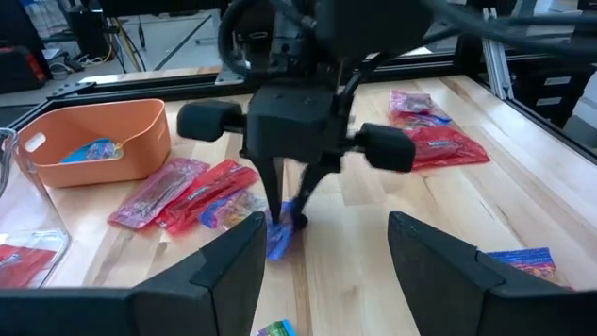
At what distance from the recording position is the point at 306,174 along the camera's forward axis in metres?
0.246

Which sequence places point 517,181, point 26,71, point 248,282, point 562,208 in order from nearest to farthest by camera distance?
1. point 248,282
2. point 562,208
3. point 517,181
4. point 26,71

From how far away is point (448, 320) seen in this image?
70 mm

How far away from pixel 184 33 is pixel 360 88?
14.238ft

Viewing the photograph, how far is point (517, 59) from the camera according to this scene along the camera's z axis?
1.721 feet

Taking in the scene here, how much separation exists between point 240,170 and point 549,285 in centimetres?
30.8

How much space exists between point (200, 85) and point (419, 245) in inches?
20.86

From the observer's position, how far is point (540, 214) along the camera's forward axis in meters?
0.269

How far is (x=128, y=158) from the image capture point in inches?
12.87

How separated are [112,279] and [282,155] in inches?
7.26

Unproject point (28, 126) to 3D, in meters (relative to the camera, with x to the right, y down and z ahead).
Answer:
(-0.315, -0.049, 0.355)

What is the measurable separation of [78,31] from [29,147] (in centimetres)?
407.9

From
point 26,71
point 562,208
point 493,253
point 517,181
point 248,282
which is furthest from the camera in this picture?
point 26,71

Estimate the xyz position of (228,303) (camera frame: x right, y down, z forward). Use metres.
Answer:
(-0.015, 0.030, 0.067)

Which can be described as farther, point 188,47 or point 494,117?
point 188,47

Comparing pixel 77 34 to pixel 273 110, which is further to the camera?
pixel 77 34

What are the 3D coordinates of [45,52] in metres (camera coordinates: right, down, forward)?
(-2.822, -1.290, 3.407)

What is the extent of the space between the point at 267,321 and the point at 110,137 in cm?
34.0

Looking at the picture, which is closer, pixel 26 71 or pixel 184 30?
pixel 26 71

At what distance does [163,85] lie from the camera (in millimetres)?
569

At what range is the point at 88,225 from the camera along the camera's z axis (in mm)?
301

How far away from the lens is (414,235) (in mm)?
85

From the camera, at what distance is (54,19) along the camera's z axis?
3.790m
